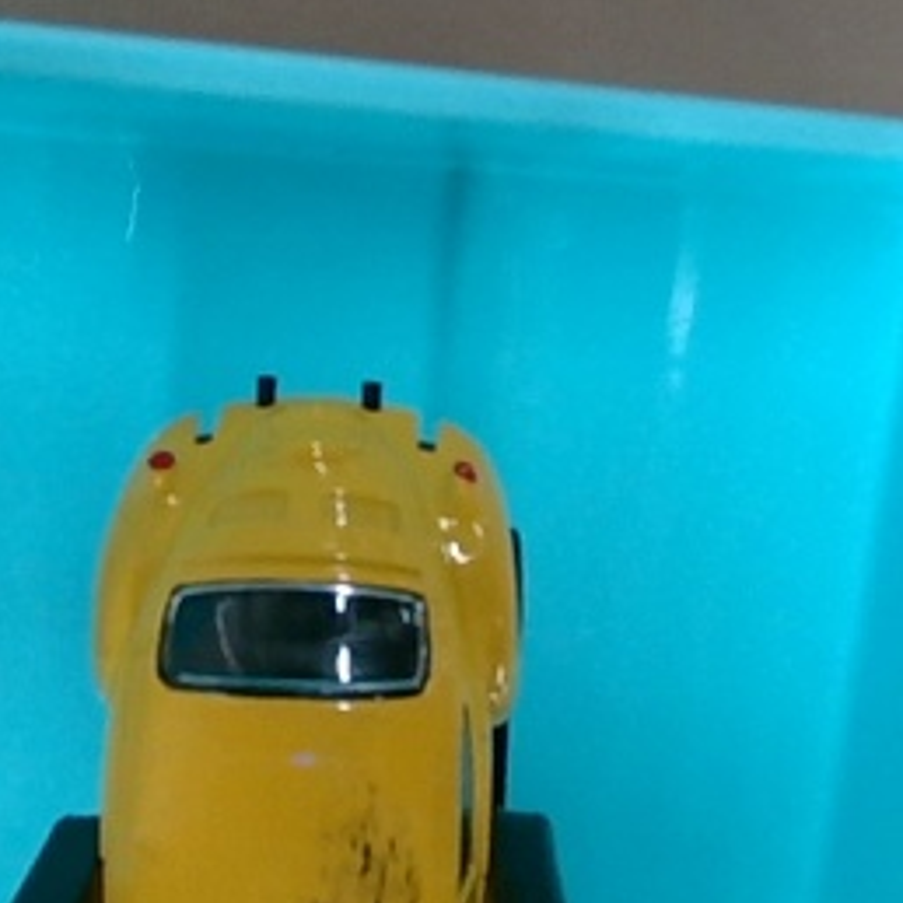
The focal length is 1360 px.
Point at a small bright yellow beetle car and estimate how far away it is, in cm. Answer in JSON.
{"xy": [306, 852], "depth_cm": 12.7}
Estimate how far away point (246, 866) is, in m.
0.127
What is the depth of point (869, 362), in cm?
27.3
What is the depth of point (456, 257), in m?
0.231
